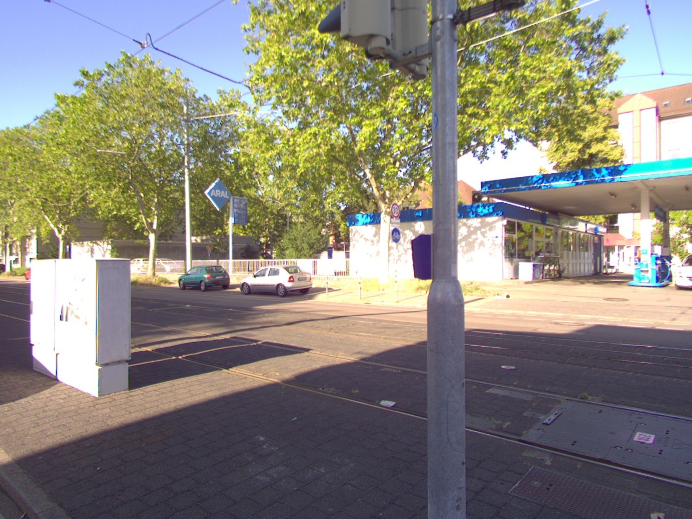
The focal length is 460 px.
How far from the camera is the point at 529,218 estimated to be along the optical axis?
85.5 feet

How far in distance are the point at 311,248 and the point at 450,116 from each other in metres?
31.1

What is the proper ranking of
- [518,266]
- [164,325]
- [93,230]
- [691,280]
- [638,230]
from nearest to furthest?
[164,325], [691,280], [518,266], [638,230], [93,230]

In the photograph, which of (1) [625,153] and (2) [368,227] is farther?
(1) [625,153]

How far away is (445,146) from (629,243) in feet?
181

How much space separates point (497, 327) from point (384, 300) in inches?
350

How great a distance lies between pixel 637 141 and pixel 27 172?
59.5 meters

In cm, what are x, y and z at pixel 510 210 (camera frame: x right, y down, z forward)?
(835, -243, 2380)

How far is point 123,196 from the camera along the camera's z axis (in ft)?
120

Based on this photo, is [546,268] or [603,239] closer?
[546,268]

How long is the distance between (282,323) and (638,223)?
52.5m

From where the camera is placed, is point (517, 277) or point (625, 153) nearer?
point (517, 277)

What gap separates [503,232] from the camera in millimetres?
23327

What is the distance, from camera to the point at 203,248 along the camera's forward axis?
171ft

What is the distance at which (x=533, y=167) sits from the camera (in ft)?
205

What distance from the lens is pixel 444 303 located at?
16996mm

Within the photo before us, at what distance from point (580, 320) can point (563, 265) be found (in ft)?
70.6

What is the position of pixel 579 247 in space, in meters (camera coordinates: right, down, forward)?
(17.49, -0.88, 35.46)

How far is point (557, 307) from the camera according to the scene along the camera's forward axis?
15057 mm

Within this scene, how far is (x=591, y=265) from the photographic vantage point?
127 ft

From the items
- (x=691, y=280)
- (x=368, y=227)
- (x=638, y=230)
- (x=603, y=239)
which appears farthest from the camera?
(x=638, y=230)

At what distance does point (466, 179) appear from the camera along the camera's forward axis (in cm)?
194

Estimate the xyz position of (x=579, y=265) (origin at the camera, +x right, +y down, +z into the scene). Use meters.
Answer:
(17.37, 0.44, 35.27)
